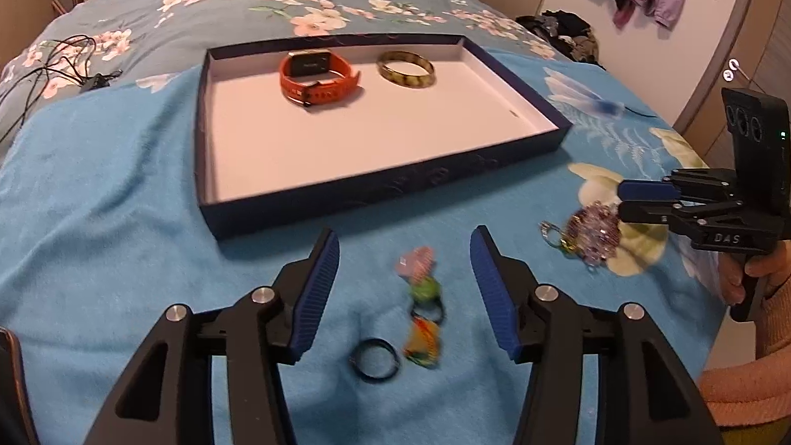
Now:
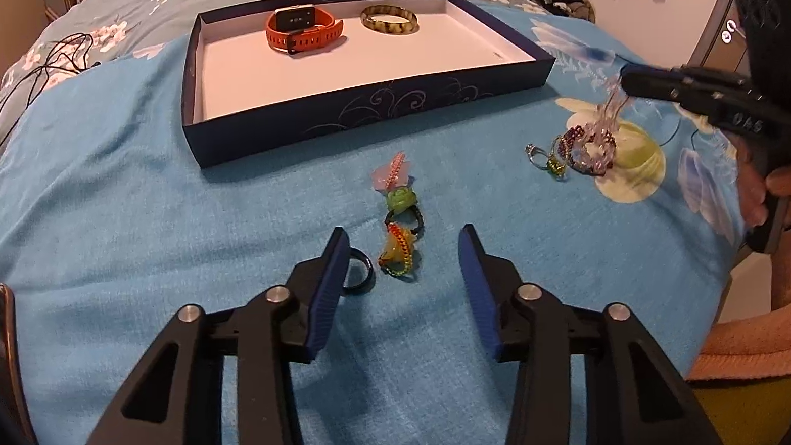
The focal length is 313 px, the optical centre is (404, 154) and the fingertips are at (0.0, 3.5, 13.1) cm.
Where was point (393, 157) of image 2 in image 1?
[416, 244]
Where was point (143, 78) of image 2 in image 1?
[148, 119]
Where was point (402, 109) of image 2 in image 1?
[423, 184]
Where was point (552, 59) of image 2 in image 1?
[569, 125]
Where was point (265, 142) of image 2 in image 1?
[284, 219]
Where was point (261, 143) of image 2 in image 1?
[280, 220]
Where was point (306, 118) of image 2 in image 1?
[328, 197]
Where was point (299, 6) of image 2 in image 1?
[315, 50]
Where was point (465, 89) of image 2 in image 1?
[487, 162]
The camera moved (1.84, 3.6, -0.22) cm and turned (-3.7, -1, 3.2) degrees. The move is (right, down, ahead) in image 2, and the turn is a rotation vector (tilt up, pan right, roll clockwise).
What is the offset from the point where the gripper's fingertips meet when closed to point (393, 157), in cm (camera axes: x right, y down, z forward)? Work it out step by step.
Match in image 1: (416, 244)
Lens distortion: small
Corrected for the turn = (416, 244) rotated by (3.7, 1, -3.2) degrees = (426, 222)
Parallax in y = 222 - 157 = 65 px
Pixels from centre = 222 - 154 = 68 px
Depth = (focal length * move down - pixels from centre * move ahead) / parallax = (313 * 3.6 - 68 * (-0.22)) / 65 = (1126.8 - (-14.96)) / 65 = 1141.76 / 65 = 17.6 cm
Right of the camera = (x - centre x) * depth / focal length = (393 - 404) * 17.6 / 313 = -0.6 cm
Down from the camera = (y - centre y) * depth / focal length = (157 - 154) * 17.6 / 313 = 0.2 cm
Offset = (right, down, depth) - fingertips = (-0.6, 0.2, 17.6) - (0.0, 3.5, 13.1) = (-0.6, -3.3, 4.5) cm
Would the fingertips close on that exact spot? no
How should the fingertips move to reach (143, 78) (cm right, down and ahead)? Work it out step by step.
Match in image 1: (148, 119)
Lens distortion: too large to triangulate
Estimated depth ~ 19.2 cm
Right of the camera ~ -22.5 cm
Down from the camera ~ -6.6 cm
Offset = (right, down, depth) - fingertips = (-22.5, -6.6, 19.2) - (0.0, 3.5, 13.1) = (-22.5, -10.1, 6.1) cm
Would the fingertips close on that exact spot? no
